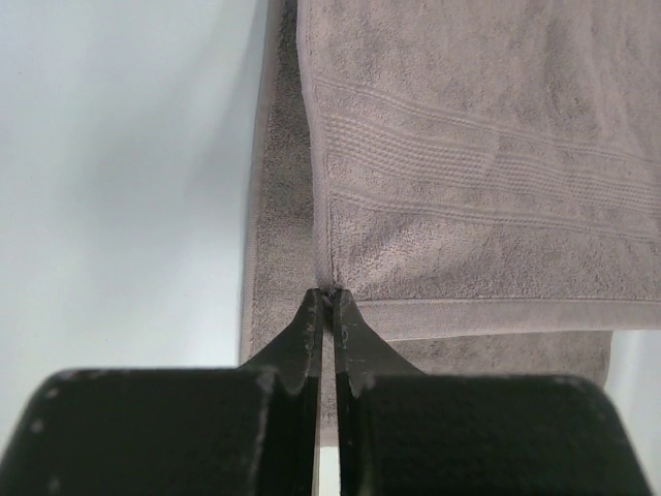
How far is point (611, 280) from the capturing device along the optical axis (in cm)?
27.6

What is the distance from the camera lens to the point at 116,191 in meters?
0.194

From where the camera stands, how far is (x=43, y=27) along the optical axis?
0.174m

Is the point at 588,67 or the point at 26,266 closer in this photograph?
the point at 26,266

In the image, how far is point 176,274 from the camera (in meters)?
0.210

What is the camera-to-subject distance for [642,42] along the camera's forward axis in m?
0.322

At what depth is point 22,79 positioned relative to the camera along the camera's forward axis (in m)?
0.174

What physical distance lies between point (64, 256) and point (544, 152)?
0.295m

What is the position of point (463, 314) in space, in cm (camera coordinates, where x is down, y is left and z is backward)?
(3.3, -6.7, -20.9)

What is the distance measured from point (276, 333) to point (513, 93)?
222 mm

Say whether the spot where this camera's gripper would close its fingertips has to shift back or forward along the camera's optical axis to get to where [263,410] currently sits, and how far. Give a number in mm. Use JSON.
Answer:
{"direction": "back", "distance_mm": 115}

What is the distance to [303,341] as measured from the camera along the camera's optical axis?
95 millimetres

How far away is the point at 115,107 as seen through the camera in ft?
0.621

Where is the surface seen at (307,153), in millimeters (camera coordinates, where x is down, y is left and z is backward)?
(-56, 15, -230)

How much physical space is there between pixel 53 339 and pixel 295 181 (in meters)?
0.145

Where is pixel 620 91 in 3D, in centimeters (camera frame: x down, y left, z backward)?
(-12.7, -22.7, -31.7)

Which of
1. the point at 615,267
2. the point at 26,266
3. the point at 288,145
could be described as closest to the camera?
the point at 26,266

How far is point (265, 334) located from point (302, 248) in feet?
0.175

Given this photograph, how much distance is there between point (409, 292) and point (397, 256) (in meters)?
0.018

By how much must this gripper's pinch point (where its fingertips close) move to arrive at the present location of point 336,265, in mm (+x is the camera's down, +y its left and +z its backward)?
(-12, -3, -22)

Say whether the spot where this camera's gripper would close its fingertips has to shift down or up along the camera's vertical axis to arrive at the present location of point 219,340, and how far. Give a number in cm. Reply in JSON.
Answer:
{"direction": "down", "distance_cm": 3.2}

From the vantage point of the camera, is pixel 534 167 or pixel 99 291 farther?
pixel 534 167

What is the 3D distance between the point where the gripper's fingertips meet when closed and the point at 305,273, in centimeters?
8.7

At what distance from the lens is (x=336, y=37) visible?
8.12 inches

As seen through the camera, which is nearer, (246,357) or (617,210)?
(246,357)

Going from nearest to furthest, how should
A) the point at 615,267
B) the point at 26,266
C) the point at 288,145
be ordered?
the point at 26,266 < the point at 288,145 < the point at 615,267

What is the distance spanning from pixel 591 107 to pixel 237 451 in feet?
1.169
